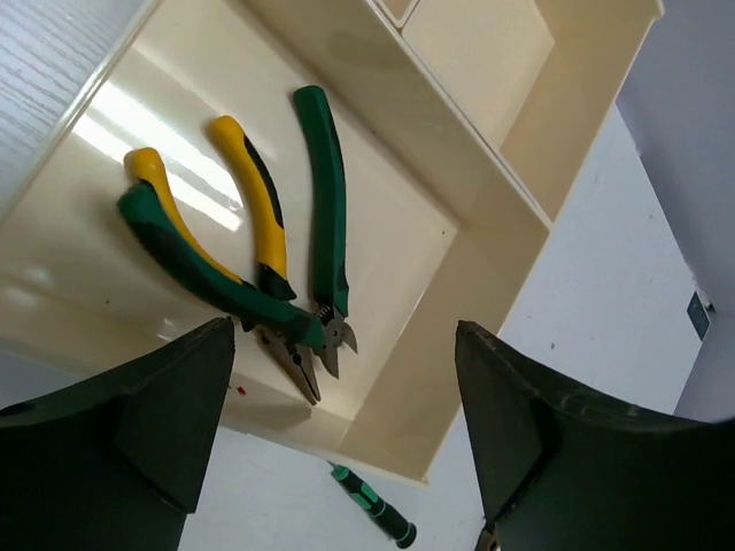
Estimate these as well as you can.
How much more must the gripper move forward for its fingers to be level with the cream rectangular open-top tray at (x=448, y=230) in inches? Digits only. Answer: 5.6
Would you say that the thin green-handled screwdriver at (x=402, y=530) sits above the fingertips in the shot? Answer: no
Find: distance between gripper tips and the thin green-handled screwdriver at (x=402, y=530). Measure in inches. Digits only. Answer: 9.8
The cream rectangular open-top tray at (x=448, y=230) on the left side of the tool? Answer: no
